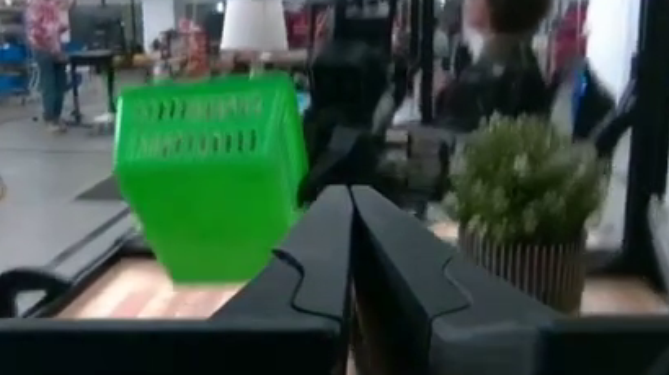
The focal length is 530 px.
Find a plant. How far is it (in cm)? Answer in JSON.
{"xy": [529, 180], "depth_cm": 52.5}
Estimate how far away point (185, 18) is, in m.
5.35
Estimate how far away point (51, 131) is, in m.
5.55
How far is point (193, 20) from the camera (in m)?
5.35
